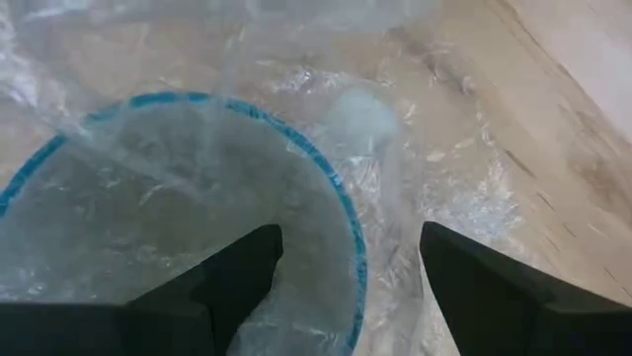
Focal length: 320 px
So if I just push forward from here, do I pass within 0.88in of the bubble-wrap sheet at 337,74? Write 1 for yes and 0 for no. 0
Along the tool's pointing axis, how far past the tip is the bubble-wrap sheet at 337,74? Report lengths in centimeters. Roughly 10.1cm.
